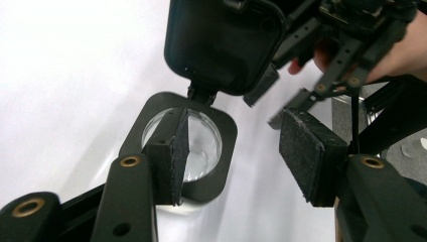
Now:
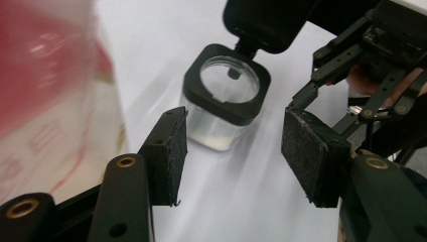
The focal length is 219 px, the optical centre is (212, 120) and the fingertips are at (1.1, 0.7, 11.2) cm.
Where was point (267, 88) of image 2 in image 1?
[234, 143]
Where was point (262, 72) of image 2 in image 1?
[225, 121]
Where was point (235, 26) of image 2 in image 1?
[184, 66]
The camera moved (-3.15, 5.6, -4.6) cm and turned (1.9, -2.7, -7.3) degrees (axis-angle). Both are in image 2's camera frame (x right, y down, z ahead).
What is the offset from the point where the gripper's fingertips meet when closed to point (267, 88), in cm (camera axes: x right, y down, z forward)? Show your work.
In image 1: (234, 143)
Lens distortion: small
Corrected for the turn = (234, 143) rotated by (-1.9, 2.7, 7.3) degrees = (241, 154)
Parallax in y = 154 - 88 = 66 px
Pixels from centre = 154 - 120 = 34 px
Depth = (focal length × move down - pixels from centre × move ahead) / parallax = (219 × 5.6 - 34 × (-4.6)) / 66 = (1226.4 - (-156.4)) / 66 = 1382.8 / 66 = 21.0 cm
Right of the camera = (x - centre x) × depth / focal length = (267 - 212) × 21.0 / 219 = 5.3 cm
Down from the camera = (y - centre y) × depth / focal length = (88 - 120) × 21.0 / 219 = -3.1 cm
Offset = (right, down, depth) - fingertips = (5.3, -3.1, 21.0) - (1.1, 0.7, 11.2) = (4.2, -3.8, 9.8) cm
Would the fingertips close on that exact spot? no
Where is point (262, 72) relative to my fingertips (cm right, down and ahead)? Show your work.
In image 1: (225, 121)
Lens distortion: small
Corrected for the turn = (225, 121) rotated by (-1.9, 2.7, 7.3) degrees = (235, 131)
Parallax in y = 131 - 72 = 59 px
Pixels from centre = 131 - 120 = 11 px
Depth = (focal length × move down - pixels from centre × move ahead) / parallax = (219 × 5.6 - 11 × (-4.6)) / 59 = (1226.4 - (-50.6)) / 59 = 1277 / 59 = 21.6 cm
Right of the camera = (x - centre x) × depth / focal length = (262 - 212) × 21.6 / 219 = 4.9 cm
Down from the camera = (y - centre y) × depth / focal length = (72 - 120) × 21.6 / 219 = -4.7 cm
Offset = (right, down, depth) - fingertips = (4.9, -4.7, 21.6) - (1.1, 0.7, 11.2) = (3.8, -5.4, 10.4) cm
Would the fingertips close on that exact spot? no
